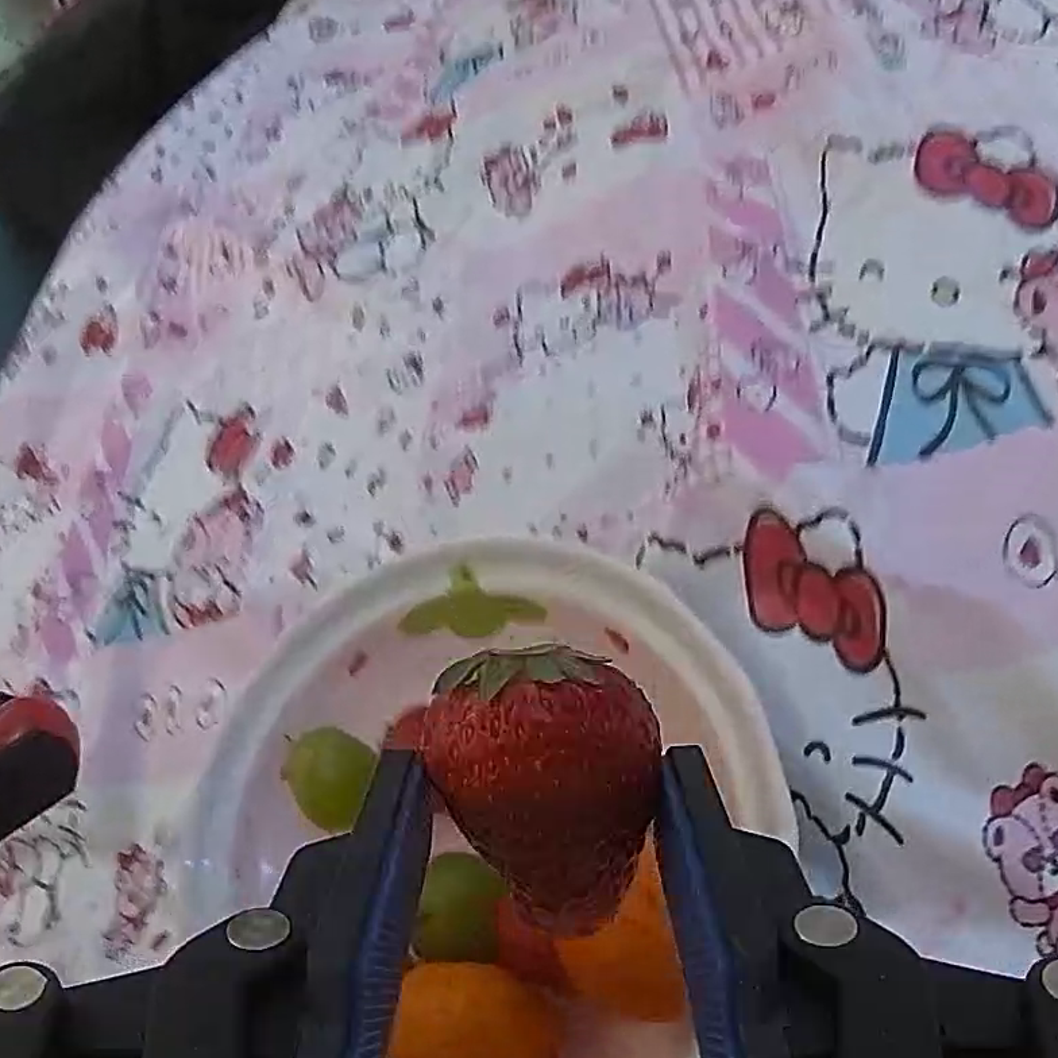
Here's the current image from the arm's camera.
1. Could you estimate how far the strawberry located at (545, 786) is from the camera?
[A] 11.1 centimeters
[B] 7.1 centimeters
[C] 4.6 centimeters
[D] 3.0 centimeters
A
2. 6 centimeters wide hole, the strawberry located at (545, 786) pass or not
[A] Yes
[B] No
A
